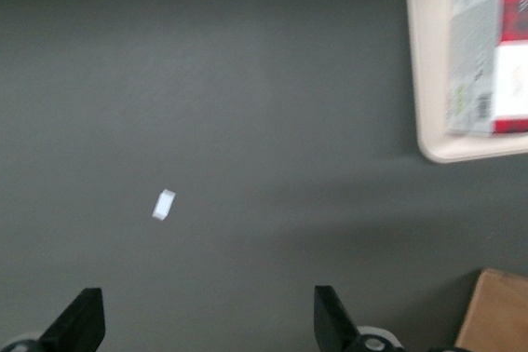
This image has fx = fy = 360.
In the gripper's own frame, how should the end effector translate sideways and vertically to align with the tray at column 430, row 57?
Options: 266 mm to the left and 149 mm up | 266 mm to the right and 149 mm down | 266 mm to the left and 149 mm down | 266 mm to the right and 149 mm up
266 mm to the right and 149 mm up
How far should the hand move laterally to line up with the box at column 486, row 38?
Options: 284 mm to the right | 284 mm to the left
284 mm to the right
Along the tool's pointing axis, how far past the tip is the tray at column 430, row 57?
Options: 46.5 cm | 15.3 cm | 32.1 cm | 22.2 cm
32.1 cm
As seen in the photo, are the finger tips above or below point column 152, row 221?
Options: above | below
below
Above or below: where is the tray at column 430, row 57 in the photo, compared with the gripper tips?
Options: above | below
above
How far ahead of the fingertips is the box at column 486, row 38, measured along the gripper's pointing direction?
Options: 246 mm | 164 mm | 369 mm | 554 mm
246 mm
